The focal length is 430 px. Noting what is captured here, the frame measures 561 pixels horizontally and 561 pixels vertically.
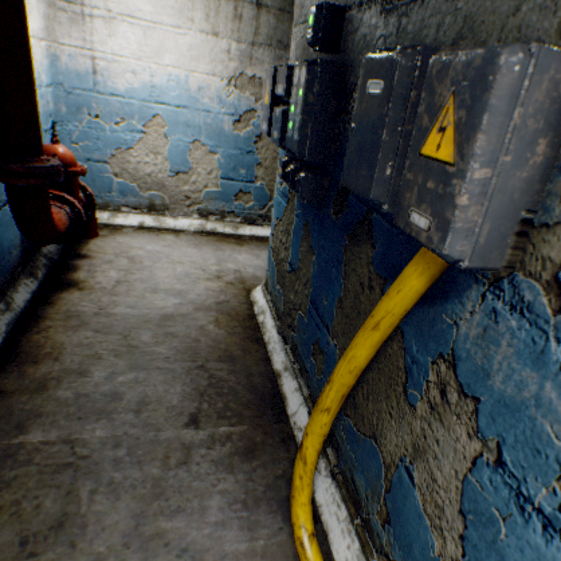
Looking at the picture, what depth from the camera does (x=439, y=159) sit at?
88cm

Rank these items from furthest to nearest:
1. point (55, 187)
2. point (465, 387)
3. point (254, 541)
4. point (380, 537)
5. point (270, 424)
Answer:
point (55, 187)
point (270, 424)
point (254, 541)
point (380, 537)
point (465, 387)

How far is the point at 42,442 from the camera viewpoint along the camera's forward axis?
204 centimetres

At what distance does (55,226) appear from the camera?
9.98ft

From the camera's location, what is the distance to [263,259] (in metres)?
4.65

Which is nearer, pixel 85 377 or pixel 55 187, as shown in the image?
pixel 85 377

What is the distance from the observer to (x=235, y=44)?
15.1 ft

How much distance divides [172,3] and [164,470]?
13.7 feet

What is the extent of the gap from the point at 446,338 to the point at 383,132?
1.87ft

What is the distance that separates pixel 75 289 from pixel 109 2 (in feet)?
8.66

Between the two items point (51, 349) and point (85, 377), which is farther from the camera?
point (51, 349)

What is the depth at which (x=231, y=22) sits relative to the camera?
451 cm

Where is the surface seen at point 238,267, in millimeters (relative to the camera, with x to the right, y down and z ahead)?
(-387, -104, 4335)

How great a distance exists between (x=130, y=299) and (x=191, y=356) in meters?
0.90

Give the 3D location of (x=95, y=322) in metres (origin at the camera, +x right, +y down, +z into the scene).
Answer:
(-1.22, 0.30, 3.07)

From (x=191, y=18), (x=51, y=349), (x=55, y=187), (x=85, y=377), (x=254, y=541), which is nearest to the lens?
(x=254, y=541)

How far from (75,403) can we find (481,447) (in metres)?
2.05

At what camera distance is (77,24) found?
4.34 m

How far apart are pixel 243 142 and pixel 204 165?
1.61ft

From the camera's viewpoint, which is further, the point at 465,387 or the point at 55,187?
the point at 55,187

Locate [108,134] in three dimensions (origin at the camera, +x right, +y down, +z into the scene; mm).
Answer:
(-1660, -1405, 4712)

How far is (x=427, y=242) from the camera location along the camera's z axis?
904 mm

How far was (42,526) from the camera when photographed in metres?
1.65
